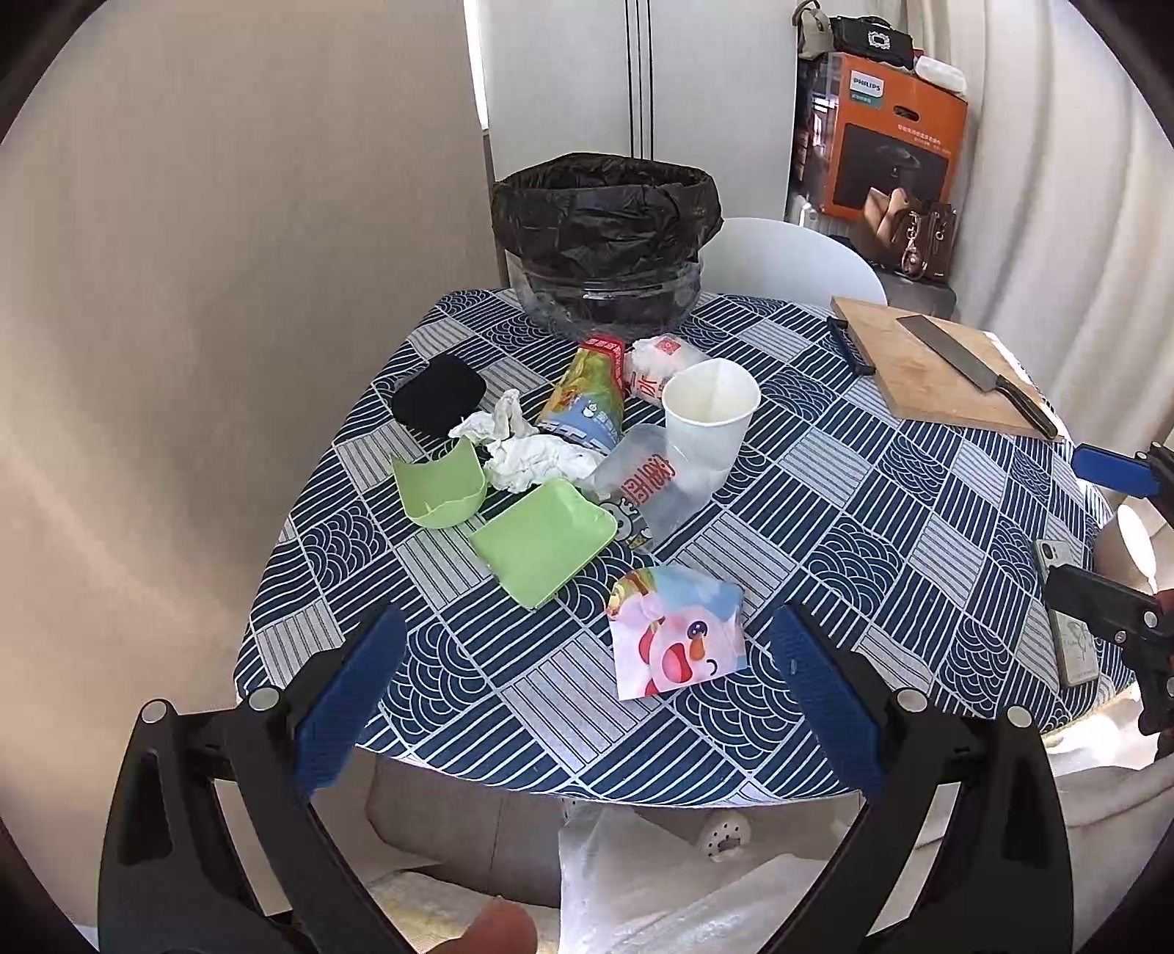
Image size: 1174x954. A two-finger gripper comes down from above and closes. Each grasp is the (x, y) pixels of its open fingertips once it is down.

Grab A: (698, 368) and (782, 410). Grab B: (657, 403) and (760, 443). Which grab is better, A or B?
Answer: B

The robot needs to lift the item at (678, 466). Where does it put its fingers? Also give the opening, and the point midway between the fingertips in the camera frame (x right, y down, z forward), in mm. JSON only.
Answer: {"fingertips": [[641, 410], [737, 470]], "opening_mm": 88, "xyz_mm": [74, -28, 322]}

